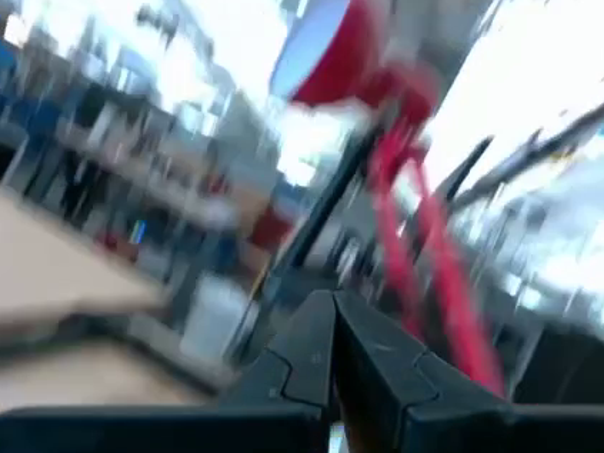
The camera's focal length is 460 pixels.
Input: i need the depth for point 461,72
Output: 3.519 m.
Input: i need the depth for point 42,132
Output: 3.552 m.
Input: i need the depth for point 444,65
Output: 3.429 m.
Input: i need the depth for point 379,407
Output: 0.069 m.
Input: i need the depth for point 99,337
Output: 0.739 m.
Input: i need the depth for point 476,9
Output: 3.374 m.
